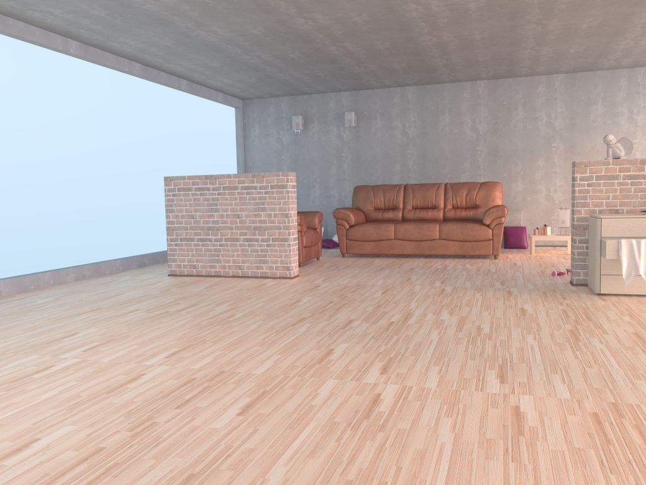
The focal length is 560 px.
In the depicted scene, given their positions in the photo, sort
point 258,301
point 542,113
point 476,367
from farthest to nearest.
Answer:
point 542,113 → point 258,301 → point 476,367

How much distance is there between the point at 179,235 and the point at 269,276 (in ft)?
3.58

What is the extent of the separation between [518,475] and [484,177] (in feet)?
23.8

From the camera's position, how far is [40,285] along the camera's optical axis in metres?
5.36

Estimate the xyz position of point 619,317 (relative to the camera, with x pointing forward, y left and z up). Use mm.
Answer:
(3536, -1876, -476)

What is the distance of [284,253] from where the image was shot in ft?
18.2

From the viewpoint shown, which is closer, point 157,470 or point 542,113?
point 157,470

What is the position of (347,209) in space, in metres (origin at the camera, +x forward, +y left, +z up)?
(7.34, -0.33, 0.43)

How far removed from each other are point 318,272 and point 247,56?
2.71 metres

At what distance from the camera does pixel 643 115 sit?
7698 millimetres

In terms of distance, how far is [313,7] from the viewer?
4.94m

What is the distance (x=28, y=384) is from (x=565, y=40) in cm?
617

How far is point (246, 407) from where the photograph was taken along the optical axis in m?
2.17

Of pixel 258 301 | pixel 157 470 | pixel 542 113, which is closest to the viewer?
pixel 157 470

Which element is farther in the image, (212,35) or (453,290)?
(212,35)

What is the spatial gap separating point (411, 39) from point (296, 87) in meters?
2.83

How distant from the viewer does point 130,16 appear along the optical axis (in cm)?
505

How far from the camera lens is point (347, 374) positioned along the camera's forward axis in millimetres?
2545

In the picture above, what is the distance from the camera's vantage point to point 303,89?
8717 mm

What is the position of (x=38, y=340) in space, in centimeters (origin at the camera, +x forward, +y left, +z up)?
(331, 168, -58)

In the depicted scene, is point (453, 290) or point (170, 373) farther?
point (453, 290)

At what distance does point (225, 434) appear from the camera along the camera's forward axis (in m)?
1.92

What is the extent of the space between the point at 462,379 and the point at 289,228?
10.8 ft
